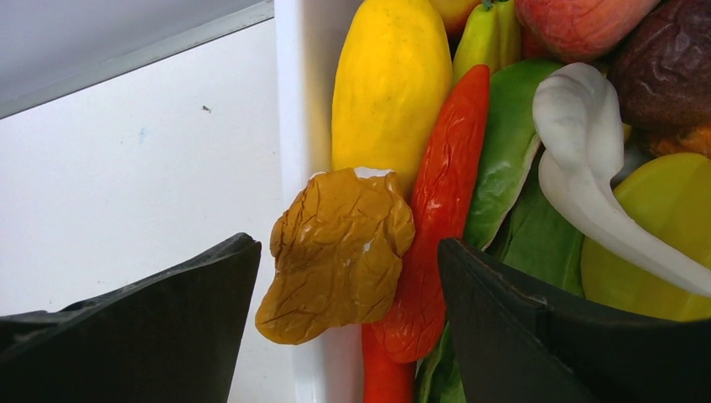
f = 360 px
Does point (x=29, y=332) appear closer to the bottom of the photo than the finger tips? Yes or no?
Yes.
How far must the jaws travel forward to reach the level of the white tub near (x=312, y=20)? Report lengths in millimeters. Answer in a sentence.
Along where the gripper points, the separation between its tips and the white tub near (x=312, y=20) is 112 mm.
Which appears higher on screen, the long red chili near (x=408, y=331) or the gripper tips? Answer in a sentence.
In the camera image, the gripper tips appear higher than the long red chili near (x=408, y=331).
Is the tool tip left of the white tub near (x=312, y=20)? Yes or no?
no
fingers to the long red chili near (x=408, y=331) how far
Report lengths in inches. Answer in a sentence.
Measured at the fingertips, my distance to the long red chili near (x=408, y=331) is 2.2 in.
